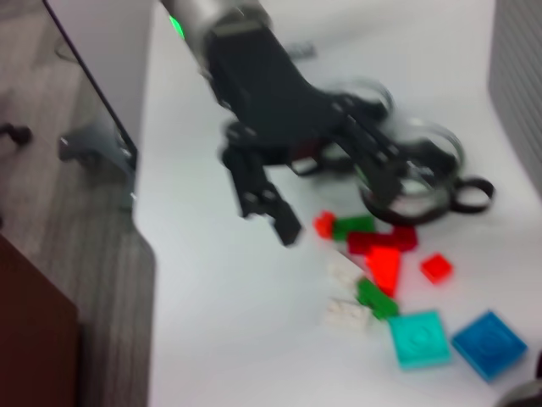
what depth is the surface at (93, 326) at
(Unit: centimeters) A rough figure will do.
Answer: approximately 129 centimeters
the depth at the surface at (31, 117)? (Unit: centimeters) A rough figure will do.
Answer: approximately 190 centimeters
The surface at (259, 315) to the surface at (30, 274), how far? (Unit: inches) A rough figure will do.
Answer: approximately 35 inches
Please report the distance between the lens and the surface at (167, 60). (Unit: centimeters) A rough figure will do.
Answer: approximately 60 centimeters
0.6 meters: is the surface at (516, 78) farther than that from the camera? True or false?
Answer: false
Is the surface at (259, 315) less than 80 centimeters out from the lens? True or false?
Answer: true
